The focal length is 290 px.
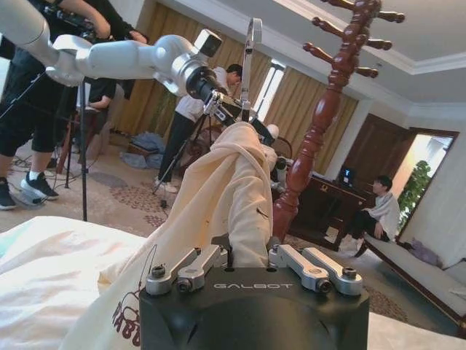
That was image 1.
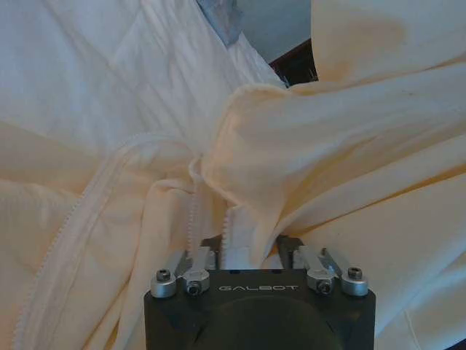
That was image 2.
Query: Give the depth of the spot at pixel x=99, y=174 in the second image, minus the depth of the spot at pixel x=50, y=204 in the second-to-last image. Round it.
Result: -1.8 metres
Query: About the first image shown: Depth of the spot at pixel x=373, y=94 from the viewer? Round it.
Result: 4.6 metres
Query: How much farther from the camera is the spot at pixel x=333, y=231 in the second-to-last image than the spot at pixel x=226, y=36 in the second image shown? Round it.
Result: 3.1 metres
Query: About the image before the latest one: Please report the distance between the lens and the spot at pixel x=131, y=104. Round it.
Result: 5.0 metres
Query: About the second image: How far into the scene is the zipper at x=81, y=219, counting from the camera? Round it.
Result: 0.2 metres
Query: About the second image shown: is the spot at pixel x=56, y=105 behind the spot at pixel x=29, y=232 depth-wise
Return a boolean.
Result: true
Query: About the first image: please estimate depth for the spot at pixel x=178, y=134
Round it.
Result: 3.3 metres
